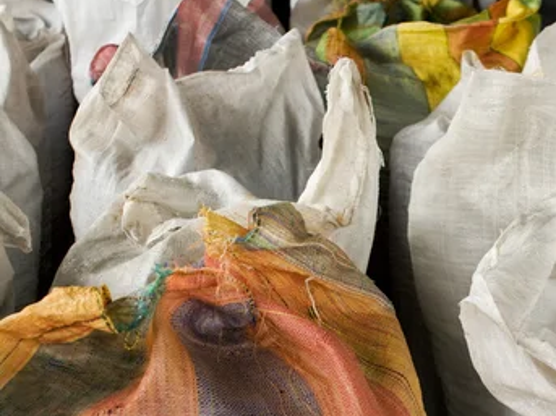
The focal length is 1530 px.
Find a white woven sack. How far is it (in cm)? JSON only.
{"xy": [182, 199], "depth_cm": 217.6}
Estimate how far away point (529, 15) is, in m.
2.805
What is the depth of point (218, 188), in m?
2.186
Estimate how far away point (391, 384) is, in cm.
191.9
